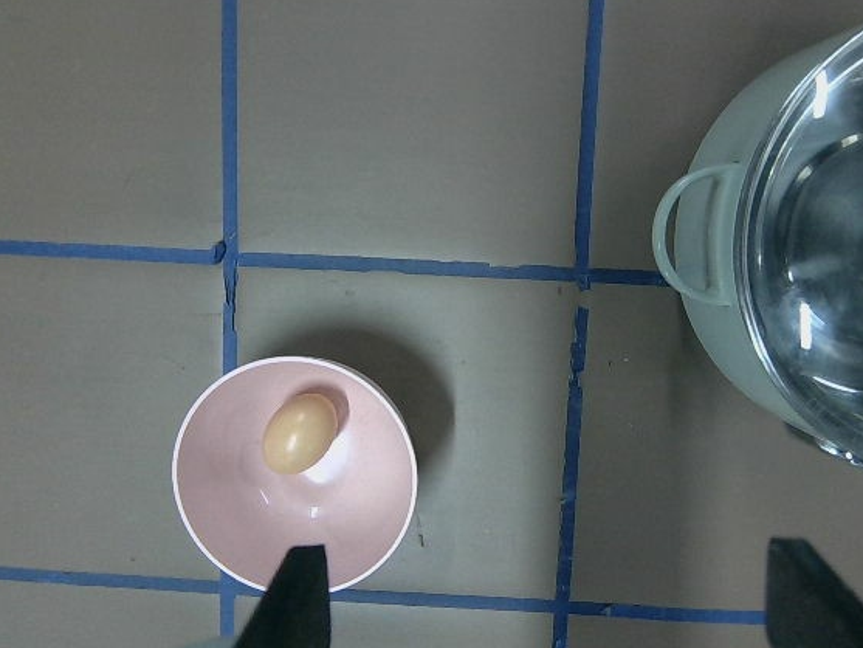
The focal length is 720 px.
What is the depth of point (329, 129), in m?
0.48
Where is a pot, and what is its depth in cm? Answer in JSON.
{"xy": [820, 268], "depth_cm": 44.1}
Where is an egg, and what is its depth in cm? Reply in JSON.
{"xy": [301, 431], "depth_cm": 46.1}
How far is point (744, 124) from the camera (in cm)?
38.1
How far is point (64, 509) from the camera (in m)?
0.51
